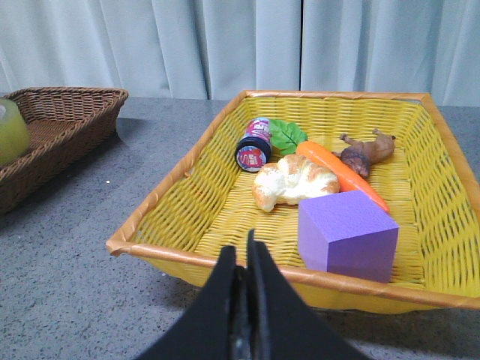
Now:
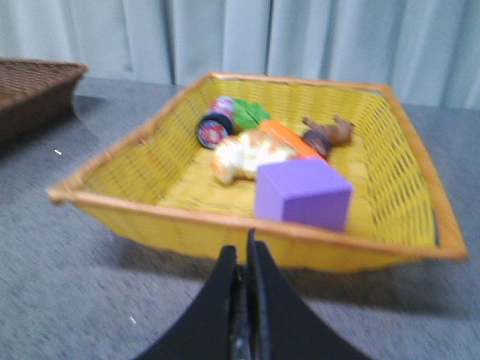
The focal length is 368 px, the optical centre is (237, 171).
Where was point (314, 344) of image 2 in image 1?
on the gripper
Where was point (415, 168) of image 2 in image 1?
[463, 195]
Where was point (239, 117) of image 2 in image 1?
[276, 138]
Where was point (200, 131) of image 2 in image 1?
[239, 156]
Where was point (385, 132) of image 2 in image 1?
[429, 149]
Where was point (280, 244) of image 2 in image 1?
[328, 293]
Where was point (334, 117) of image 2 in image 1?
[374, 131]
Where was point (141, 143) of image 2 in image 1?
[185, 176]
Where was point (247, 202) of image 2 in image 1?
[290, 231]
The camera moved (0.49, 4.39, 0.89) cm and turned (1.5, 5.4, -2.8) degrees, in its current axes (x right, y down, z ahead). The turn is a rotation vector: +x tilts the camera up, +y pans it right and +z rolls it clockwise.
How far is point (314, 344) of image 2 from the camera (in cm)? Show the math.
In image 1: it moves with the camera, so can't triangulate
Depth by eye ≈ 6.4 cm
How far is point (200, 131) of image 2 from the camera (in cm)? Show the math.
In image 1: (239, 156)
Lens distortion: small
Corrected for the turn = (239, 156) rotated by (-1.5, -5.4, 2.8) degrees = (205, 165)
Parallax in y = 165 - 131 = 34 px
Pixels from centre = 165 - 171 = -6 px
Depth = (focal length * move down - pixels from centre * move ahead) / parallax = (368 * 4.39 - (-6) * 0.89) / 34 = (1615.52 - (-5.34)) / 34 = 1620.86 / 34 = 47.7 cm
